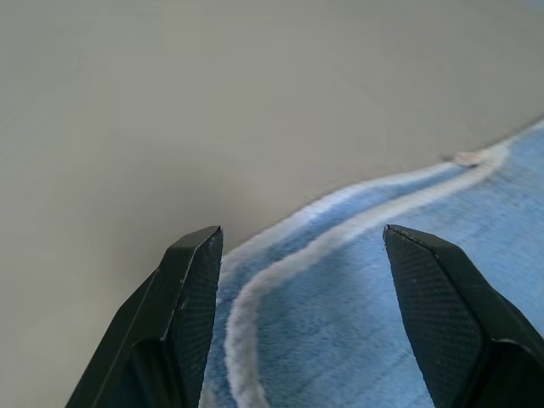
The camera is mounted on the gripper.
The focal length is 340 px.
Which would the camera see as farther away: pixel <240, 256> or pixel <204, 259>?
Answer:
That would be pixel <240, 256>.
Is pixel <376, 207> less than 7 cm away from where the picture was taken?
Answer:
no
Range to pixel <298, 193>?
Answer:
The camera is 15.7 cm from pixel <298, 193>.
